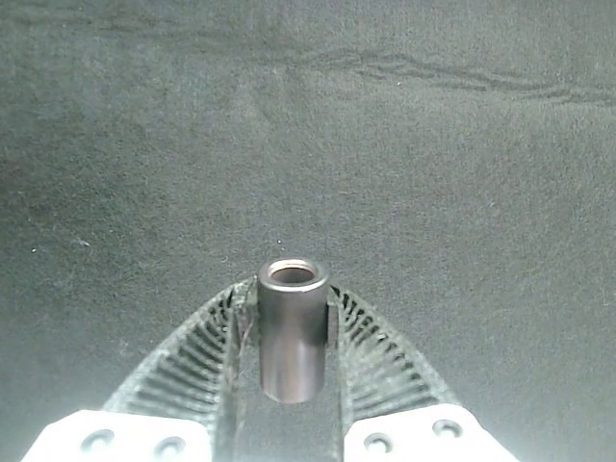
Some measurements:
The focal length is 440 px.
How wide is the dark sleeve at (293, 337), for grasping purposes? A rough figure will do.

2 cm.

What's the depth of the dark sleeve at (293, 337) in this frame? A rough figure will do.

12 cm.

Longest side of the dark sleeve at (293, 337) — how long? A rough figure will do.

4 cm.

